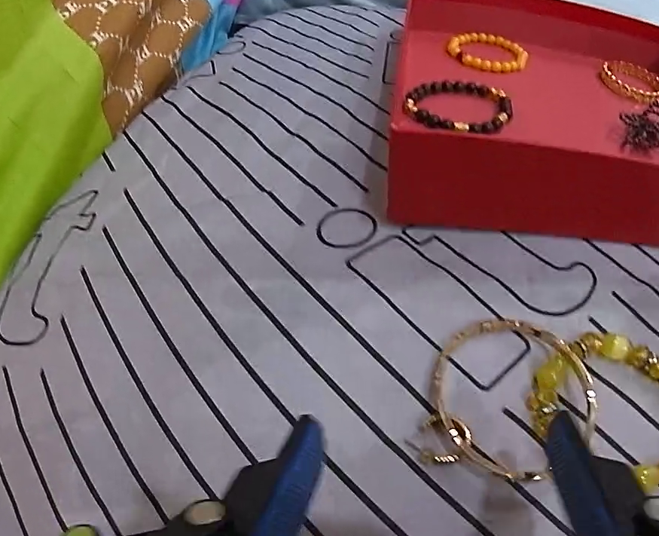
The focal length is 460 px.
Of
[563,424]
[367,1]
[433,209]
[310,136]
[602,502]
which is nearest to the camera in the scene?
[602,502]

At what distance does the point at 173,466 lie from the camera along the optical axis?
140mm

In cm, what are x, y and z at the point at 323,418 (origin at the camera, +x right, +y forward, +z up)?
(-0.3, 14.8, -4.9)

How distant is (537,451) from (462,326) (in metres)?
0.06

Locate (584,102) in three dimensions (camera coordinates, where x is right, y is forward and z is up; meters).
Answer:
(0.171, 0.272, 0.120)

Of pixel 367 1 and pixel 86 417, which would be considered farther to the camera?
pixel 367 1

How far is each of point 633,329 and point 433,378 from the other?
8.8 cm

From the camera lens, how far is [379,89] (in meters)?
0.28

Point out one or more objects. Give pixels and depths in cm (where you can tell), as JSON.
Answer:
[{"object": "red tray", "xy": [584, 201], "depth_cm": 17.0}, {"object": "striped bed sheet", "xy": [207, 337], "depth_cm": 17.0}, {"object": "gold bangle", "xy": [493, 405]}, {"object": "yellow bead bracelet", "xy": [621, 405]}]

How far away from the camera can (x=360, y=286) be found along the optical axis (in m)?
0.18

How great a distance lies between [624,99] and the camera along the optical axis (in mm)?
278

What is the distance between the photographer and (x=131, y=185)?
0.764ft

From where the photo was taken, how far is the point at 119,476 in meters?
0.14

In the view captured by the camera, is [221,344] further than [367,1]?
No

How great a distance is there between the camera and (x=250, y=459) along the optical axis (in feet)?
0.46

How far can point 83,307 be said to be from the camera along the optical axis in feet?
0.60

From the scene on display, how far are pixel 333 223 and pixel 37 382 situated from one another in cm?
14.8

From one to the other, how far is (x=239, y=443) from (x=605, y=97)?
322 millimetres
